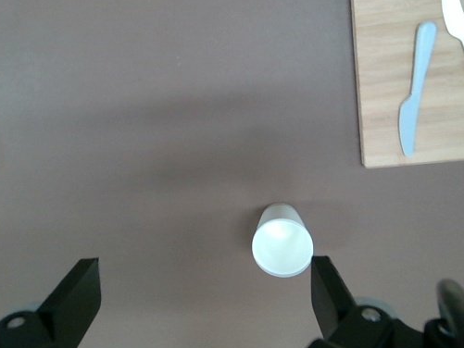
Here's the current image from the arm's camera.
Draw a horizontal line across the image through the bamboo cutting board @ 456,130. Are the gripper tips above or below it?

below

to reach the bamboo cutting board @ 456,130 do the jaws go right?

yes

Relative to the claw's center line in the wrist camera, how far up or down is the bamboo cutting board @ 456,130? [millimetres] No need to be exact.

up: 27

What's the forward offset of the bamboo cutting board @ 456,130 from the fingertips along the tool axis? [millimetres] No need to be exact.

307

